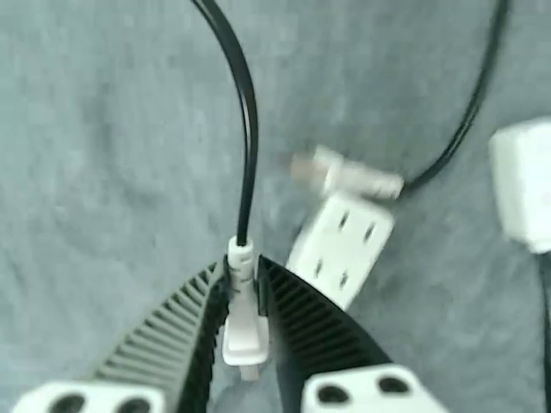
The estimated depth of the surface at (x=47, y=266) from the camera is 16.9 centimeters.
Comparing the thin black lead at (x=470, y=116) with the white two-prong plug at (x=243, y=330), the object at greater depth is the thin black lead.
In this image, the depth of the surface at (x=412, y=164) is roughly 17.5 centimeters.
